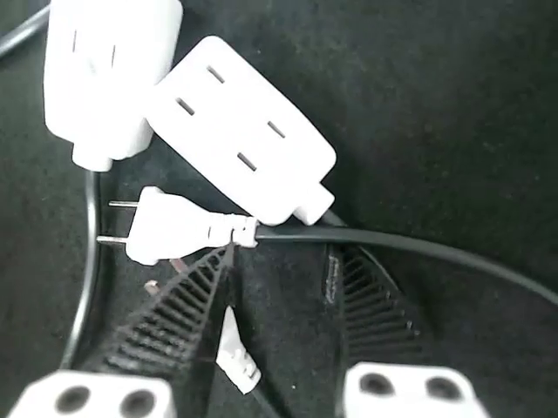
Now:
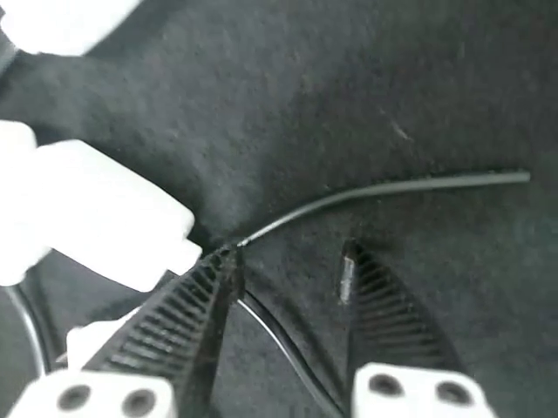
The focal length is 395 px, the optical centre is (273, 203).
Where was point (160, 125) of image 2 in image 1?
[316, 40]
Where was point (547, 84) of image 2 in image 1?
out of view
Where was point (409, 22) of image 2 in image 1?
out of view
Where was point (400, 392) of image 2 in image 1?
on the gripper
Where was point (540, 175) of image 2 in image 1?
out of view
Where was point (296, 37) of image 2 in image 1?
out of view
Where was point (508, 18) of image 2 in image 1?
out of view
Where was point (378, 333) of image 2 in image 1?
on the gripper
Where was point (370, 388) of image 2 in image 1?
on the gripper
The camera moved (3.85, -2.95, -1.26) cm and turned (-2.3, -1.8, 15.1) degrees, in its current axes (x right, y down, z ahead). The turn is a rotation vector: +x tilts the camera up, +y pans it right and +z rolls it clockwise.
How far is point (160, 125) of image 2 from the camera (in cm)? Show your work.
Match in image 1: (316, 40)
Lens distortion: small
Without the rotation = (316, 40) rotated by (2.3, 1.8, -15.1) degrees = (282, 14)
Parallax in x = 282 − 160 = 122 px
Pixels from centre = 282 − 273 = 9 px
Depth = (focal length × move right − pixels from centre × move ahead) ÷ parallax = (395 × 3.85 − 9 × (-1.26)) ÷ 122 = (1520.75 − (-11.34)) ÷ 122 = 1532.09 ÷ 122 = 12.6 cm
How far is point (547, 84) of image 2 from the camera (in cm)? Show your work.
Match in image 1: out of view, so can't triangulate
Estimated depth ≈ 10.4 cm
